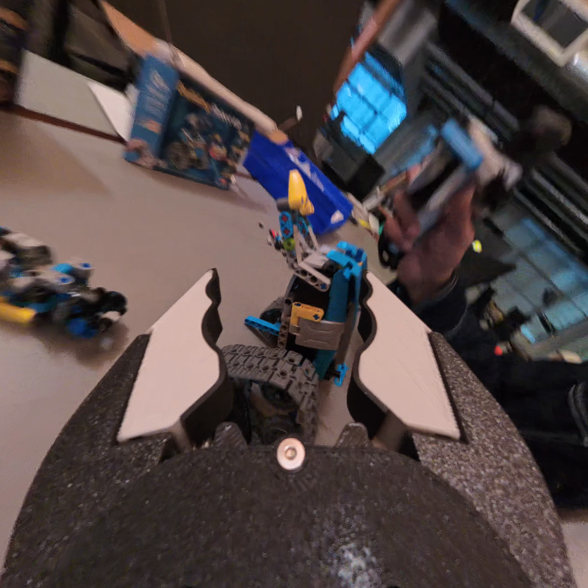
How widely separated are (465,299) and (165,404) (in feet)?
1.372

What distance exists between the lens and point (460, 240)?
0.906 feet

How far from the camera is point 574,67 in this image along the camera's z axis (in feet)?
7.538

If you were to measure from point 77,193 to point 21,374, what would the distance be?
19.4 cm

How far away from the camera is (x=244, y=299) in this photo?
31.7 centimetres

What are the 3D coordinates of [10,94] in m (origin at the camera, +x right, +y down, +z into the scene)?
(-0.294, -0.207, 0.256)

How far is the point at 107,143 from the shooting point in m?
0.336

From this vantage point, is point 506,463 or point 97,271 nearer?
point 506,463

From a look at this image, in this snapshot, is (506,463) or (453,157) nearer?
(506,463)

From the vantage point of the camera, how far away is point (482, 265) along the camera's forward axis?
1053 millimetres

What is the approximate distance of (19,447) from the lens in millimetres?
128

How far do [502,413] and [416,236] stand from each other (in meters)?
0.275

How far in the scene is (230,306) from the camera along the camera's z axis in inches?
11.57

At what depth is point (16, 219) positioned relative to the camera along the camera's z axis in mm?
199

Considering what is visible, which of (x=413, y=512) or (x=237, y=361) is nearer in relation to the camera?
(x=413, y=512)

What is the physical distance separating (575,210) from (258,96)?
18.855ft

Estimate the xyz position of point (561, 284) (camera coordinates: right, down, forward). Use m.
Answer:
(5.370, -0.188, 4.958)
